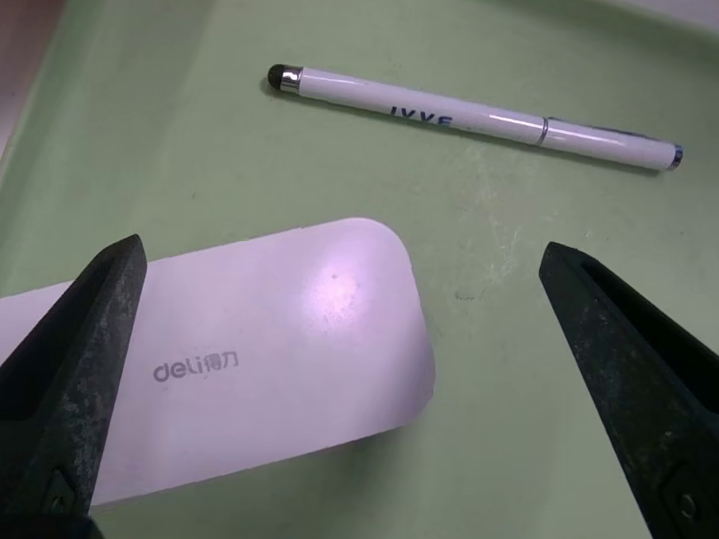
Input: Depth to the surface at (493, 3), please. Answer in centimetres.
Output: 19.1 cm
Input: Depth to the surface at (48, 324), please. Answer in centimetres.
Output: 8.5 cm
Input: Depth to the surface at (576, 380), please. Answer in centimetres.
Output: 18.3 cm
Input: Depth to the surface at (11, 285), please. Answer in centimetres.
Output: 15.9 cm
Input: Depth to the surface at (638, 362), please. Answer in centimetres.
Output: 9.1 cm
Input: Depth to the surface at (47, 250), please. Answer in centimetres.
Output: 16.2 cm
